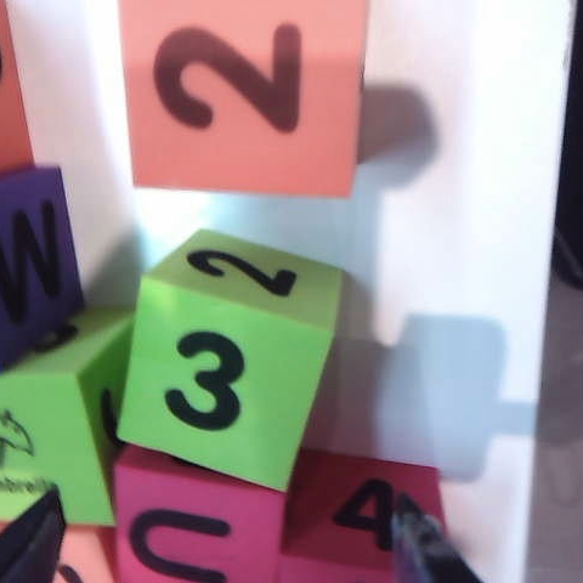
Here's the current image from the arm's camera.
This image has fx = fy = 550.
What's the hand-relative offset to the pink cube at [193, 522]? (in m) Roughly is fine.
0.02 meters left, 0.06 meters down and 0.04 meters forward

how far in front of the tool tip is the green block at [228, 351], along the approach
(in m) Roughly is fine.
0.05 meters

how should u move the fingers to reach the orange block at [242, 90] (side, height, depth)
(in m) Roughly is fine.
0.00 meters right, 0.06 meters up and 0.06 meters forward

